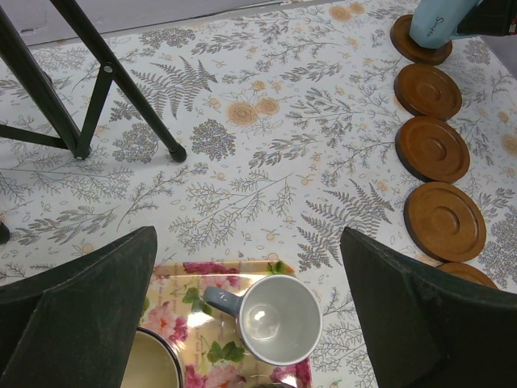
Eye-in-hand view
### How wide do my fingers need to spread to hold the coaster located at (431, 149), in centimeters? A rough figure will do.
11 cm.

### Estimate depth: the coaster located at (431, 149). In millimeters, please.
454 mm.

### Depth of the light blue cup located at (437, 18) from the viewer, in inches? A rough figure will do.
19 in.

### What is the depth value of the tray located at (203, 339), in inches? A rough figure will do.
12 in.

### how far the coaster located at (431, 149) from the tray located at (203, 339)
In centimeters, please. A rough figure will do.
40 cm.

